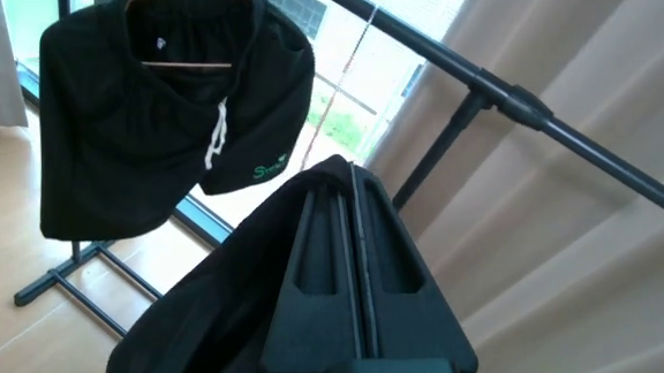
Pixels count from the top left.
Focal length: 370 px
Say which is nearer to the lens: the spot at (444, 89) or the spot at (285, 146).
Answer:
The spot at (444, 89).
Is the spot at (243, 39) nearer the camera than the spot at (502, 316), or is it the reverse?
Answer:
The spot at (243, 39).
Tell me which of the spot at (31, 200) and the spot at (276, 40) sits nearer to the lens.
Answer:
The spot at (276, 40).
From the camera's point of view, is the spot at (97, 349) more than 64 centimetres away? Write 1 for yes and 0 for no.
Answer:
1
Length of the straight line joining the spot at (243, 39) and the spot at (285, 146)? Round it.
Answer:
30 centimetres.
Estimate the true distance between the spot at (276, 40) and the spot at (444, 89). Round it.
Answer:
30 centimetres.
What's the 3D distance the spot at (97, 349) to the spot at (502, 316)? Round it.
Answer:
115 centimetres.
